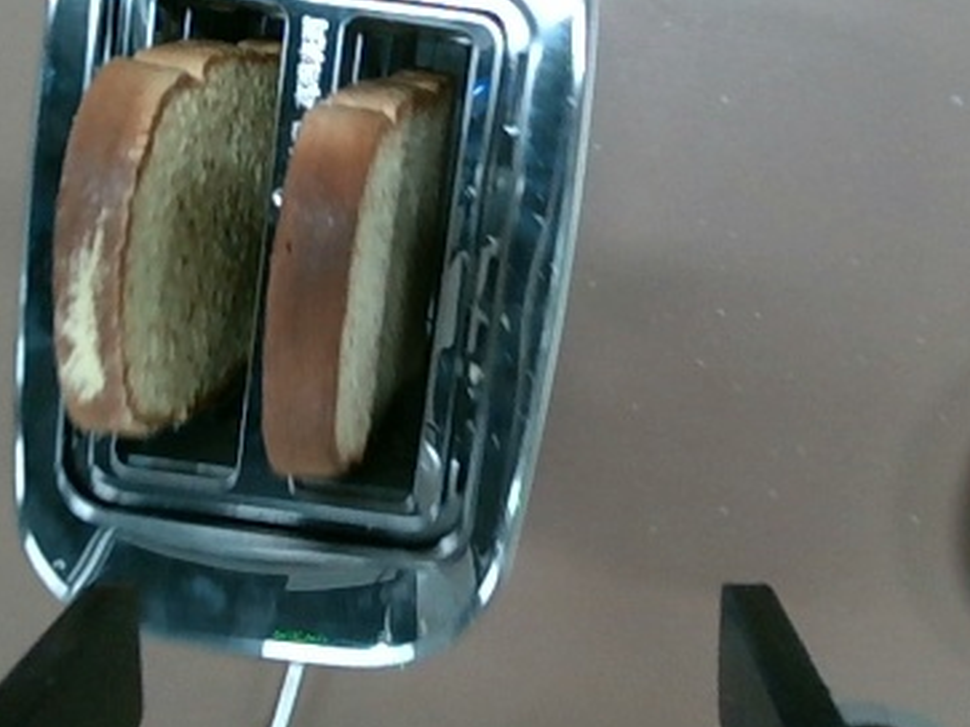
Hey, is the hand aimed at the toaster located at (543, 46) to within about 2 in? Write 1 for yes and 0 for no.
0
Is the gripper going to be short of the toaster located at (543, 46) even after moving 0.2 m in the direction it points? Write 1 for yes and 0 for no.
0
